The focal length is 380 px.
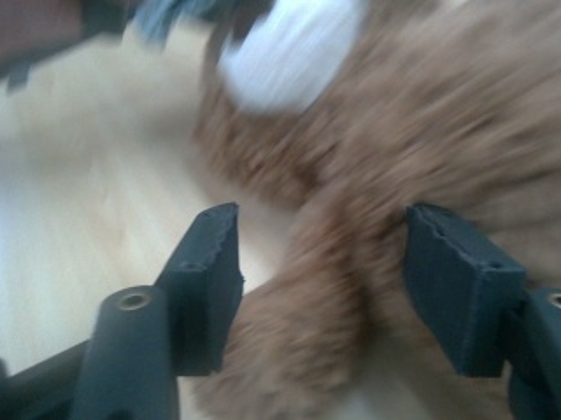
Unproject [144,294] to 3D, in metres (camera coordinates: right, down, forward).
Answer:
(-0.024, 0.015, 0.068)

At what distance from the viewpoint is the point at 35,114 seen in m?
0.346

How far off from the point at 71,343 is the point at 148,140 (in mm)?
151

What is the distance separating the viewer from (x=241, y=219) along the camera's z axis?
0.220 meters

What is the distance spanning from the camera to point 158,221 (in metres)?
0.232

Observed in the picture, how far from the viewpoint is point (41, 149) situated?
0.308 m

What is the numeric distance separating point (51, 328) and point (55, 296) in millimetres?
19

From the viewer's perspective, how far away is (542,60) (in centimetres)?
8.0

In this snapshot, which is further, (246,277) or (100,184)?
(100,184)

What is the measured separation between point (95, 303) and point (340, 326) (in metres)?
0.133

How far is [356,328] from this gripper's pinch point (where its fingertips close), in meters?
0.062

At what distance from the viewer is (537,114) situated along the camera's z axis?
8.1cm

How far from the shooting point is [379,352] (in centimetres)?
15.9

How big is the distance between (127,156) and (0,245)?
9.7 centimetres

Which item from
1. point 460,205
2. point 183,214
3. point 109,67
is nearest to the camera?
point 460,205

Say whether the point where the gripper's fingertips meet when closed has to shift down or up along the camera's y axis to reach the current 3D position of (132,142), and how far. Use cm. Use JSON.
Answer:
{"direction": "up", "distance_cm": 5.7}

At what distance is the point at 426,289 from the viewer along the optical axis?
0.286 feet

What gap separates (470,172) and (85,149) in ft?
0.939

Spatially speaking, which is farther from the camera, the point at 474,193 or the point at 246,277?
the point at 246,277

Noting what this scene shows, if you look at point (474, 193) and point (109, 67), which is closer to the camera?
point (474, 193)

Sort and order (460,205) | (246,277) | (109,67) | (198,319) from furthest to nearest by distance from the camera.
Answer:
(109,67) → (246,277) → (460,205) → (198,319)

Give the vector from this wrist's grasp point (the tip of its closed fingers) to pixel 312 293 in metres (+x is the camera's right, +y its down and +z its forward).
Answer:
(0.001, 0.026, 0.035)

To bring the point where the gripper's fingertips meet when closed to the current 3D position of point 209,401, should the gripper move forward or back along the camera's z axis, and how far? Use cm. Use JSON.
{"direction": "forward", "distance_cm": 3.2}

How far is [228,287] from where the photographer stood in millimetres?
85

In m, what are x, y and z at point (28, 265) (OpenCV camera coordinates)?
(-0.150, 0.033, 0.231)

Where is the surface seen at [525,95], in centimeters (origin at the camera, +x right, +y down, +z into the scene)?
(5.4, -2.5, 8.2)

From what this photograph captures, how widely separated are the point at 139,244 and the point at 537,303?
0.204m
